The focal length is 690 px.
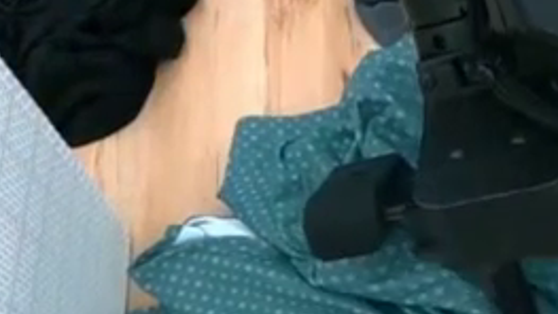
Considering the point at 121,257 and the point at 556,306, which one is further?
the point at 121,257

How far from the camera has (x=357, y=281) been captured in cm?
34.7

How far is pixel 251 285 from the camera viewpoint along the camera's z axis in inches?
14.59

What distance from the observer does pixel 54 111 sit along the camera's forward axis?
53.0 cm

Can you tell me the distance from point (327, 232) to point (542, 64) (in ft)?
0.357

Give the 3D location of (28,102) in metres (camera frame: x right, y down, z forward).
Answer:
(-0.129, -0.028, 0.353)

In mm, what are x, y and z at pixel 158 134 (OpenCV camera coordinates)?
(-92, -16, 519)

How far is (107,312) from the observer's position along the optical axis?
0.419 meters

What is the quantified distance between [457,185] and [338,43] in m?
0.306

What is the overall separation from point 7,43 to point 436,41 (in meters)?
0.422

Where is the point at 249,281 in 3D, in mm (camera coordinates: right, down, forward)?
(-17, 68, 372)

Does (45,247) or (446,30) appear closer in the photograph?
(446,30)

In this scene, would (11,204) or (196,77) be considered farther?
(196,77)

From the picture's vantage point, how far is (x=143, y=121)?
528mm

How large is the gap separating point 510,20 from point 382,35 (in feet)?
1.014

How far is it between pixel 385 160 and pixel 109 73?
0.279 m

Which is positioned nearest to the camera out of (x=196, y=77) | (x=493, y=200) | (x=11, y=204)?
(x=493, y=200)

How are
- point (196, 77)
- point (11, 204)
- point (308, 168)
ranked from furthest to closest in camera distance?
point (196, 77) > point (308, 168) > point (11, 204)

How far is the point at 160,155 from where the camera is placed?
508 millimetres

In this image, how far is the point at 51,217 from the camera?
0.360 m

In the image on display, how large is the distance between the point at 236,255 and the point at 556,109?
20.3 cm

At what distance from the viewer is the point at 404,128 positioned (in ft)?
1.238

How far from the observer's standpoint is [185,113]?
1.713ft
